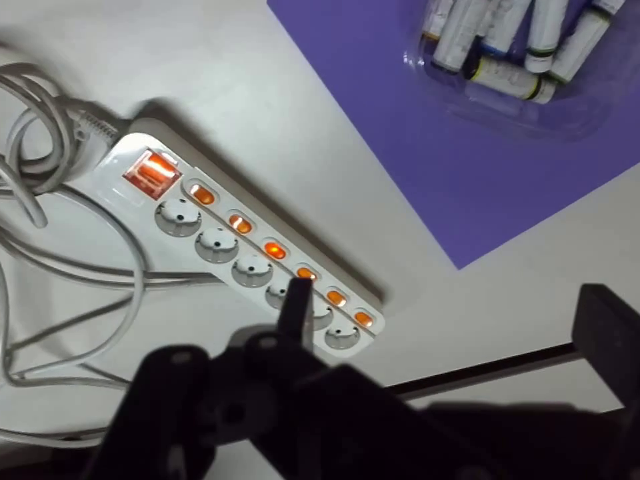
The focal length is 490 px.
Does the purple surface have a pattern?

No, it looks plain and evenly coloured.

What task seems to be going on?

The gripper seems to be positioned over the power strip, perhaps to press one of its switches.

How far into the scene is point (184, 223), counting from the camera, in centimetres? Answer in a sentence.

The distance from the camera to point (184, 223) is 45.6 cm.

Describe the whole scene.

A white power strip with a row of sockets and orange switches lies on a pale surface, with its cable coiled at the left. At the upper right, a clear container of small white tubes sits on a purple sheet. Dark gripper parts show along the bottom and right edges.

